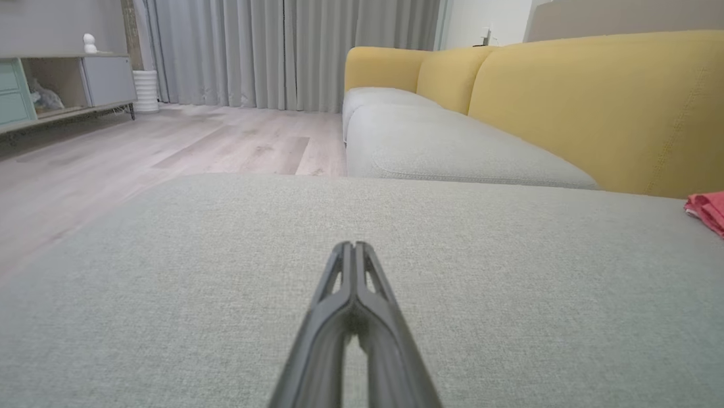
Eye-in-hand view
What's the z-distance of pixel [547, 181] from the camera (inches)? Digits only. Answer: 28.1
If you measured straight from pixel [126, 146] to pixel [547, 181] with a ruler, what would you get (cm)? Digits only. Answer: 219.6
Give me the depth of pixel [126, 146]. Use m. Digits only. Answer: 1.893
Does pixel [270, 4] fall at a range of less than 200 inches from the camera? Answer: yes
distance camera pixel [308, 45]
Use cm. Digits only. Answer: 352.9
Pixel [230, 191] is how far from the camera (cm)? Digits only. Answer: 42.1
